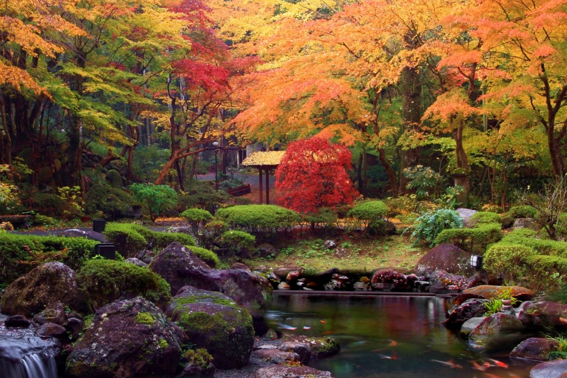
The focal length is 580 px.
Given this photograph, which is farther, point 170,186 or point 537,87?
point 170,186

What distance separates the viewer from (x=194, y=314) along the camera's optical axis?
6.99 metres

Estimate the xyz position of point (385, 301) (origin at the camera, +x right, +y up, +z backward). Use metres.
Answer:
(2.13, -2.37, -12.38)

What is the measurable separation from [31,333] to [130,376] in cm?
135

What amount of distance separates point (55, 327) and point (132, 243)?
18.2 feet

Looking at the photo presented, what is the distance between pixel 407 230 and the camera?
647 inches

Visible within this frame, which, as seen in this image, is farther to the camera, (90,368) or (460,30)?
(460,30)

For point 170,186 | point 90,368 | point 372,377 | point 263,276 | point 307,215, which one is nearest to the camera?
point 90,368

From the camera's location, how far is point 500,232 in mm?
14354

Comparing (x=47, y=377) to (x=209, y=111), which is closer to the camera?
(x=47, y=377)

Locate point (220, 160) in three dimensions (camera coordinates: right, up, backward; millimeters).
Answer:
(-3267, 1448, -29848)

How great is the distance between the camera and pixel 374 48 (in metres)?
17.8

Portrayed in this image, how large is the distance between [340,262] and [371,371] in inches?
305

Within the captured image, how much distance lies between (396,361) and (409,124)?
12.7 metres

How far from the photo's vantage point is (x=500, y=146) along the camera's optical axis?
17.5 metres

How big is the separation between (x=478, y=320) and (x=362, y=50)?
10837mm

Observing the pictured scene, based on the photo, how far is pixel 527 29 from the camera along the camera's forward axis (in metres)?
13.4

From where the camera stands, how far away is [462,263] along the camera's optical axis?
531 inches

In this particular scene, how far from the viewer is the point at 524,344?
8391 mm

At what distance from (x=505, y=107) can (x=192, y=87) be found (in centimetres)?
955

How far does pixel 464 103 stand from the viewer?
16.4 m

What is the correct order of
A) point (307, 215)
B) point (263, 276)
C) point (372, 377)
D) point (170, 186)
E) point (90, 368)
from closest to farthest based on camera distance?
point (90, 368) < point (372, 377) < point (263, 276) < point (307, 215) < point (170, 186)

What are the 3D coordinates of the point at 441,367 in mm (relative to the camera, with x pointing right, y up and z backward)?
(2067, -2370, -7804)
